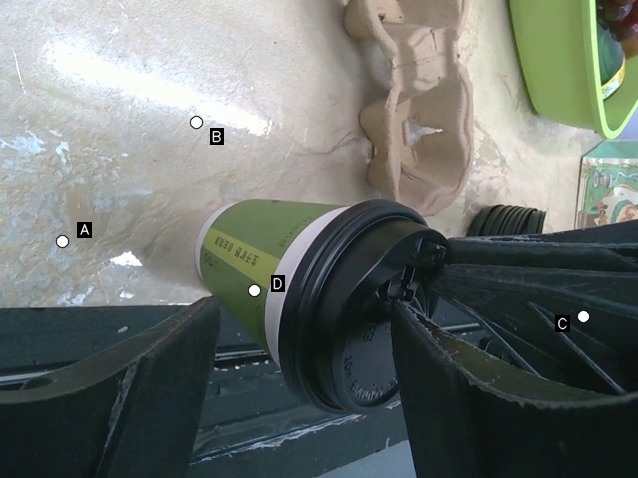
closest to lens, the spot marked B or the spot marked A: spot marked A
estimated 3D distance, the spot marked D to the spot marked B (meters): 0.11
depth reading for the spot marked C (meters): 0.14
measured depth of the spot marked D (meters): 0.15
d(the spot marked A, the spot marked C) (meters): 0.22
